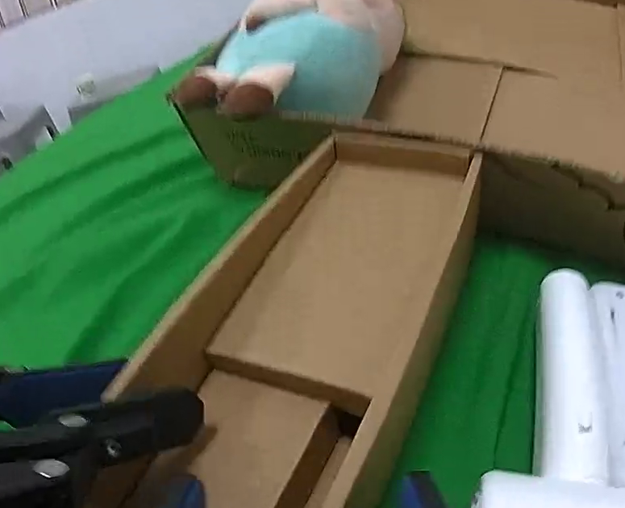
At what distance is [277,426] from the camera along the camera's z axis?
15.4 cm

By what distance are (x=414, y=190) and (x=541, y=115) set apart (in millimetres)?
161

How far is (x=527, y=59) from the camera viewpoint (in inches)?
14.18

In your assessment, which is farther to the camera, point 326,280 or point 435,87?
point 435,87

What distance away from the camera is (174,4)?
156.7 cm

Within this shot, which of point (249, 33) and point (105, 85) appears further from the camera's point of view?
point (105, 85)

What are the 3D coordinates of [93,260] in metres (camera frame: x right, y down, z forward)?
(-0.134, 0.000, 0.287)

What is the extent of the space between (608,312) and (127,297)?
9.47 inches

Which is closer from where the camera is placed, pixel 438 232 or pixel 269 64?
pixel 438 232

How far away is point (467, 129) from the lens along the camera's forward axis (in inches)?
12.40

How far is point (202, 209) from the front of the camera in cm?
31.5

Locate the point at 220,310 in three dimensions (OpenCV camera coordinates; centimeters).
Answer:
(-3.4, 2.0, 18.2)

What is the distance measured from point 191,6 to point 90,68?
0.67 meters

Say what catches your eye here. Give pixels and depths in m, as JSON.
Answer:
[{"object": "white hair dryer", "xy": [567, 361], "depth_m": 0.159}, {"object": "long narrow cardboard box", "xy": [365, 264], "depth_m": 0.196}, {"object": "plush pig", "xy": [309, 47], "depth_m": 0.274}, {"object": "big shallow carton", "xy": [623, 79], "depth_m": 0.331}]

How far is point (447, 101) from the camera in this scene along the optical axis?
1.110 ft

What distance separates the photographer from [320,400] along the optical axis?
0.16 meters

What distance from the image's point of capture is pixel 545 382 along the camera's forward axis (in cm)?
16.3

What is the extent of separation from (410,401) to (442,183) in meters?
0.11
